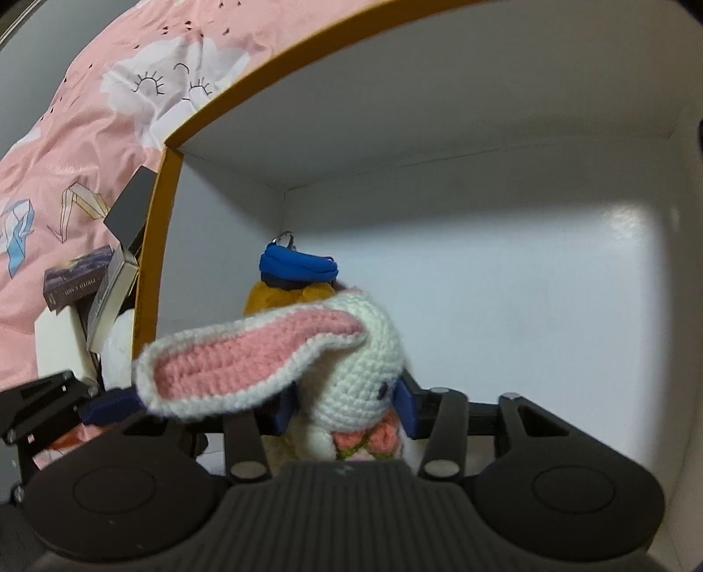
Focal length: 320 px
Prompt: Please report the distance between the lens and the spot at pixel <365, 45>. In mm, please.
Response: 97 mm

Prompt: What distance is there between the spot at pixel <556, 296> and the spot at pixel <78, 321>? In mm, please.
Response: 383 mm

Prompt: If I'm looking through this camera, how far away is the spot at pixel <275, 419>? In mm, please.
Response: 95 mm

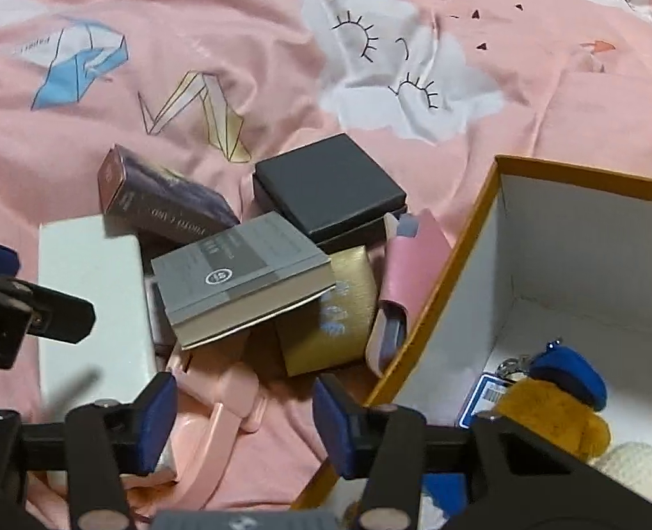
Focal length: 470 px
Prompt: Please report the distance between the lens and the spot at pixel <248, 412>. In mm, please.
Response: 250 mm

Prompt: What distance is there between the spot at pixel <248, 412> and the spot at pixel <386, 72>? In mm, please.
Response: 335 mm

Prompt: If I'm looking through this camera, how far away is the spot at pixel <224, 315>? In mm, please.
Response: 216 mm

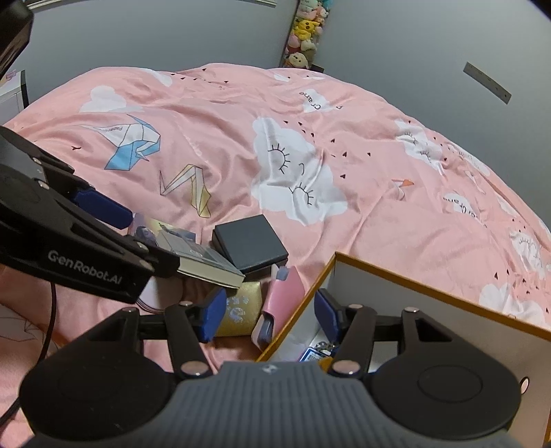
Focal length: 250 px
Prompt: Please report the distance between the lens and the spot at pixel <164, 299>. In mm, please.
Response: 277 mm

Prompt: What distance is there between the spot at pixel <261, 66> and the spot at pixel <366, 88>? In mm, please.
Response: 903 mm

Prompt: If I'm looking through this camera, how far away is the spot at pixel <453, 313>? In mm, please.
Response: 203 mm

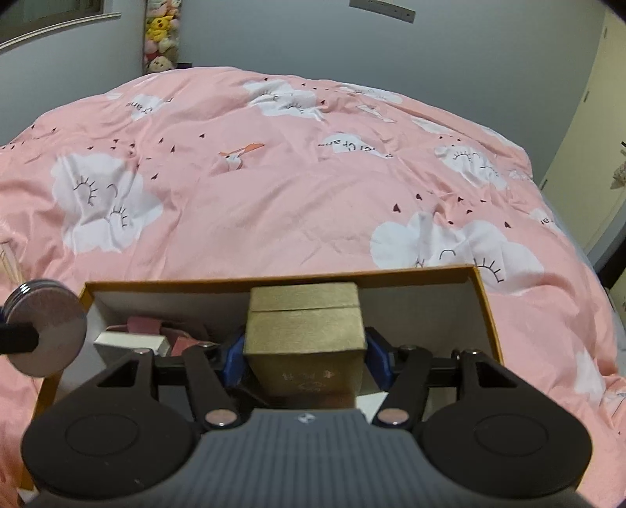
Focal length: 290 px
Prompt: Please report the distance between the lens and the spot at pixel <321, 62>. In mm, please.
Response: 1664 mm

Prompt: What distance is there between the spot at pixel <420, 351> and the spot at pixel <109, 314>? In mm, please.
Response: 256 mm

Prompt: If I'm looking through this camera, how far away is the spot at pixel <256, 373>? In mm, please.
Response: 125 mm

